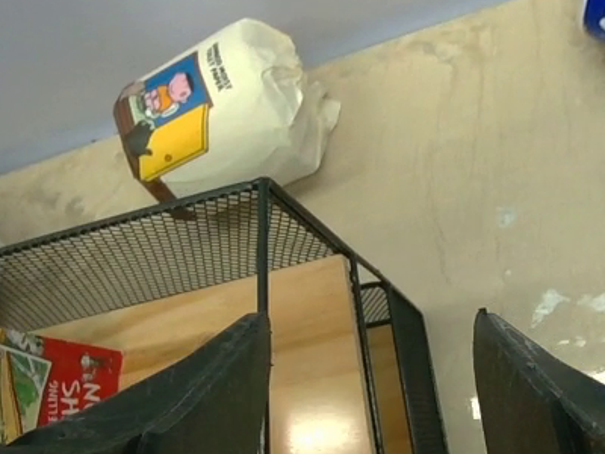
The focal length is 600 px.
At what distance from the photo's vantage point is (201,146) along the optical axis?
42.1 cm

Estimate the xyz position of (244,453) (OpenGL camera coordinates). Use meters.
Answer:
(-0.011, -0.045, -0.118)

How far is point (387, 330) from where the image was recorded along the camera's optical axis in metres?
0.41

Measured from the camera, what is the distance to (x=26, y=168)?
0.62 meters

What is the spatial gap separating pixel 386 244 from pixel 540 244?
4.43 inches

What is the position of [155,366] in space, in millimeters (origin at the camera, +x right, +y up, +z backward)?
(-70, -68, -293)

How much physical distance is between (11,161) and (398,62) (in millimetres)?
392

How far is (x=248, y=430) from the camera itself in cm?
12.2

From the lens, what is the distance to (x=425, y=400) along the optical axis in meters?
0.37

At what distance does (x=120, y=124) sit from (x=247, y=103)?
97 millimetres

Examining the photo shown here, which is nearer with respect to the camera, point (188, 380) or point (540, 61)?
point (188, 380)

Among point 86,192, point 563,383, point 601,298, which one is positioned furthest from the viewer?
point 86,192

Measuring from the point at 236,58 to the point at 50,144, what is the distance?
0.901 ft

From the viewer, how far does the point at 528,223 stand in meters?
0.41

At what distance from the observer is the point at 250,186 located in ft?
0.68

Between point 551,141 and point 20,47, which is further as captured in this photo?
point 20,47

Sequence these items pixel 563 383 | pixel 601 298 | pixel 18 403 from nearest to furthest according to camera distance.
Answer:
pixel 563 383 < pixel 18 403 < pixel 601 298

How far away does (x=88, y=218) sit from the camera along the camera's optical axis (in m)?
0.57

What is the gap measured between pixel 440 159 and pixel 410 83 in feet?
0.24

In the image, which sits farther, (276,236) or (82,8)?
(82,8)

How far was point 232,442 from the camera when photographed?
0.360ft

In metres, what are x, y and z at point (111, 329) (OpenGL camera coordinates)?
(-0.096, -0.052, -0.311)

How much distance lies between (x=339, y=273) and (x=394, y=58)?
11.19 inches
